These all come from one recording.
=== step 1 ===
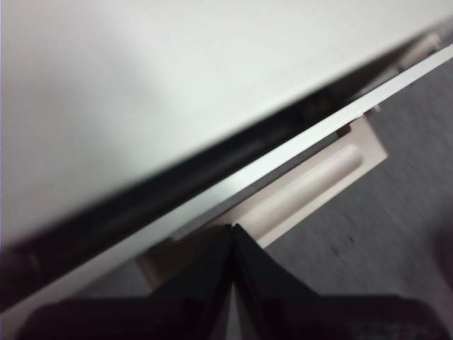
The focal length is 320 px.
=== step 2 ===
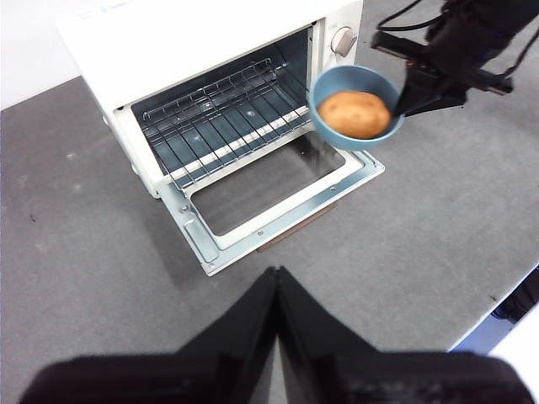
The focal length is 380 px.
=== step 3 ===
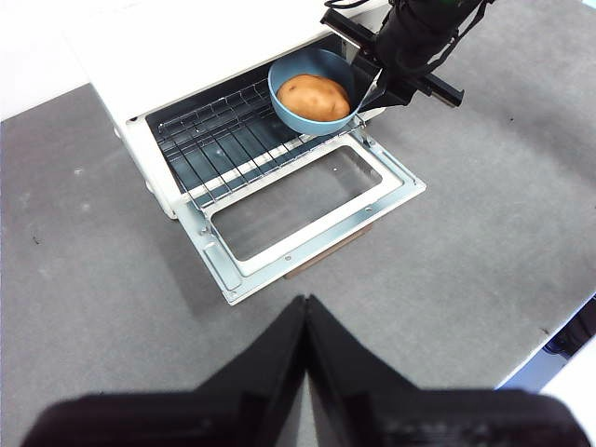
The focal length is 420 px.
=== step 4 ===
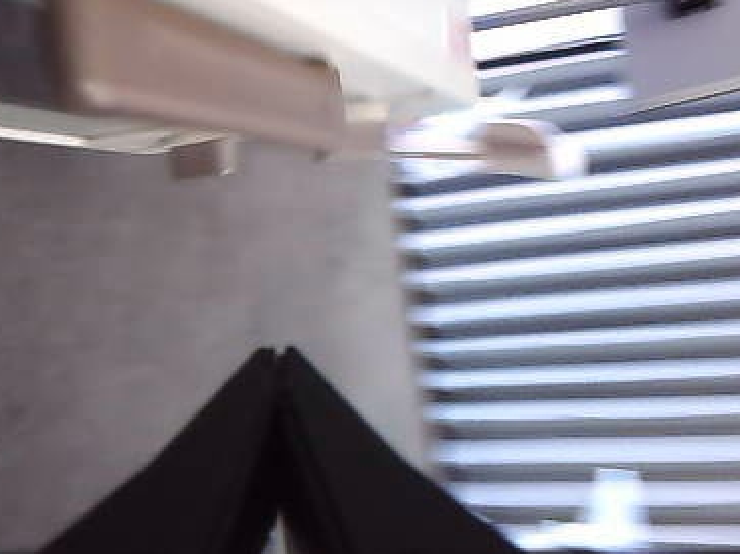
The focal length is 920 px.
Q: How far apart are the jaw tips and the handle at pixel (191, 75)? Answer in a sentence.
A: The distance separating the handle at pixel (191, 75) from the fingertips is 9.0 cm.
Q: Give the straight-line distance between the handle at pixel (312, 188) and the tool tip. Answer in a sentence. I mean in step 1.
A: The straight-line distance between the gripper tips and the handle at pixel (312, 188) is 4.7 cm.
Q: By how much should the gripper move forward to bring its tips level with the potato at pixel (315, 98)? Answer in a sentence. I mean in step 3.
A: Ignoring sideways offset, the potato at pixel (315, 98) is ahead of the fingertips along the tool axis by 41.9 cm.
